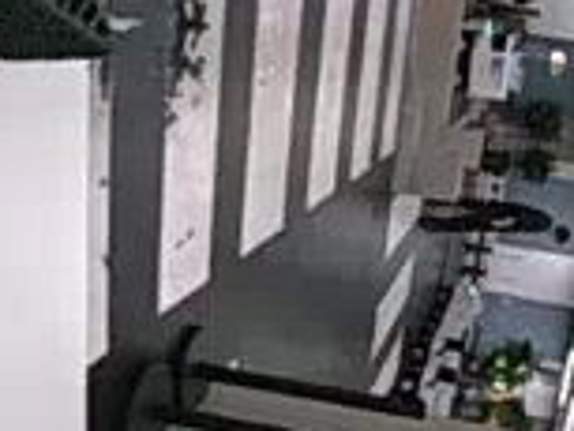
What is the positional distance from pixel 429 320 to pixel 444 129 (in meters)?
4.455

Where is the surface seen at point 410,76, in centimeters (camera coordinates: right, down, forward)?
(102.2, -112.2, 666.4)

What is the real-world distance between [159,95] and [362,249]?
355.3cm

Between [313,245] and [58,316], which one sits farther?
[313,245]

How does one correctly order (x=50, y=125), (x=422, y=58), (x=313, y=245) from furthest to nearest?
(x=422, y=58) → (x=313, y=245) → (x=50, y=125)

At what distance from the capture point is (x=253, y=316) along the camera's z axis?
146.19 inches

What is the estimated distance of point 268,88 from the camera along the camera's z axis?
3.407m

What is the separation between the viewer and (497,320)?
15.143 meters

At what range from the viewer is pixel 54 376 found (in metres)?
0.690

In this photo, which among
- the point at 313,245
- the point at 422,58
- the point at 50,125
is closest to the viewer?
the point at 50,125

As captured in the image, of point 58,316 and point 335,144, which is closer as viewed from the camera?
point 58,316

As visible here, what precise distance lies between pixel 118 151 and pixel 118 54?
0.857ft

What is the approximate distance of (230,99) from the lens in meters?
3.049

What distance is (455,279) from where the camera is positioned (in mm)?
14236

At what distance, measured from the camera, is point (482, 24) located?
8.938 meters

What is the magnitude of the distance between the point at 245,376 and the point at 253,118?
1.016 metres

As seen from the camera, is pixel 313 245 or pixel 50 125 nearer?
pixel 50 125

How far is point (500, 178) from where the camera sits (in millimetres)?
14842

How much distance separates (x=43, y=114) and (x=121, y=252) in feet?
6.076

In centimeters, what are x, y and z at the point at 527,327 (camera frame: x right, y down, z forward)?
(457.5, 213.7, 1494.2)

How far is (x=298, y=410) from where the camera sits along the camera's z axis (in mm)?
3294

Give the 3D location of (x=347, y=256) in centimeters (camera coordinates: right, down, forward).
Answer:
(41.5, 28.1, 546.7)

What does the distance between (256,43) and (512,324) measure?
1291.9 centimetres
